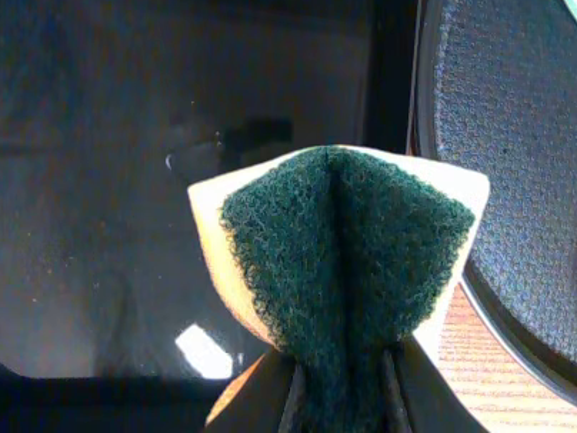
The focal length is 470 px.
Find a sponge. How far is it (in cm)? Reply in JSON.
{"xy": [337, 225], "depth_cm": 8.6}
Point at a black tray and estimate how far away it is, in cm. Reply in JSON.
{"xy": [537, 113], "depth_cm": 23.6}
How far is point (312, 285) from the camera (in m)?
0.08
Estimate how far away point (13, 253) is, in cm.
19.8
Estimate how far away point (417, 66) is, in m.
0.20
